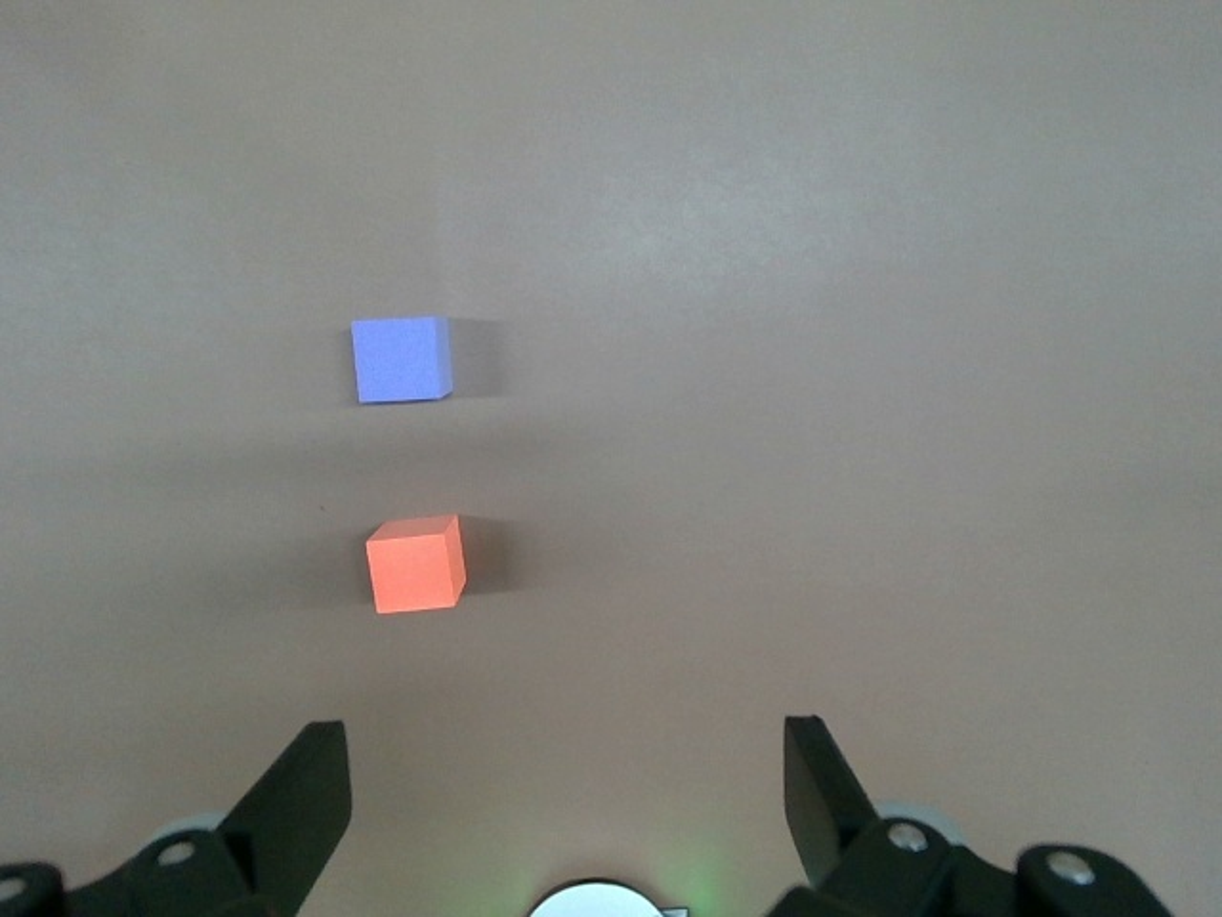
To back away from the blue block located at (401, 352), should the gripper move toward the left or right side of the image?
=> right
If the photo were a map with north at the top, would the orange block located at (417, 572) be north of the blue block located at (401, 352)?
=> no
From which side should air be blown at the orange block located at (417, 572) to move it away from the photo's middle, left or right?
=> right
